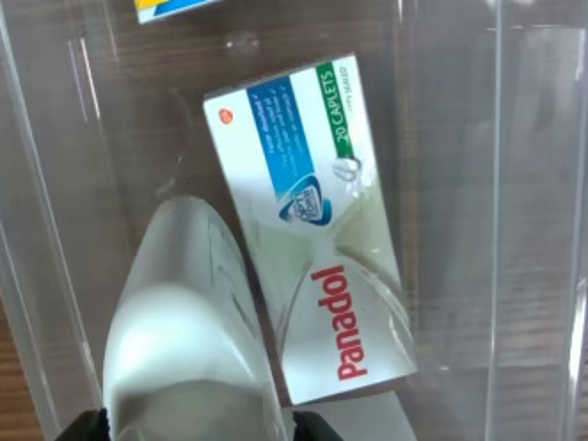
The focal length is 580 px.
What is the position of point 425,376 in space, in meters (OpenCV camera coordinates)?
(0.057, 0.069, 0.263)

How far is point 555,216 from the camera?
0.25 m

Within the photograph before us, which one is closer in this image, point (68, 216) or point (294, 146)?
point (294, 146)

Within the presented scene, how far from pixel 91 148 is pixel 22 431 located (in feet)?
0.46

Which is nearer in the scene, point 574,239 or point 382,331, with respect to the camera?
point 382,331

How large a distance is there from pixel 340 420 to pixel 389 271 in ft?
0.25

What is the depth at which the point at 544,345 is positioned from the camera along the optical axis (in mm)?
264

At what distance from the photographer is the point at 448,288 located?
0.25 metres

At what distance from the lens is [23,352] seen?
23.8 centimetres

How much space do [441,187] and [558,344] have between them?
0.297 feet

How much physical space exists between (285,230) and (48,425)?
0.15 m

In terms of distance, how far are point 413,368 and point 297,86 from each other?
0.373 ft

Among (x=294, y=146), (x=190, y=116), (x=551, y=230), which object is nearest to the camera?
(x=294, y=146)

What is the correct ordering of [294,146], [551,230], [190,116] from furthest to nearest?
[551,230], [190,116], [294,146]

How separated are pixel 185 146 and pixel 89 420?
148mm

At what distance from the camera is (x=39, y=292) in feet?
0.76

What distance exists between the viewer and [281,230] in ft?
0.65

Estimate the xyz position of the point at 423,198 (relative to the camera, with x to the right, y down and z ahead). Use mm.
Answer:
(50, -9, 237)

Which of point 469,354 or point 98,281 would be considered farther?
point 469,354

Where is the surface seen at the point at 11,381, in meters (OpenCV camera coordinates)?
(-0.127, 0.072, 0.242)

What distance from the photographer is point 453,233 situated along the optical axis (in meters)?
0.24

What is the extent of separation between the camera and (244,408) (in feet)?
0.31

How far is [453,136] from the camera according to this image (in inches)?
9.07
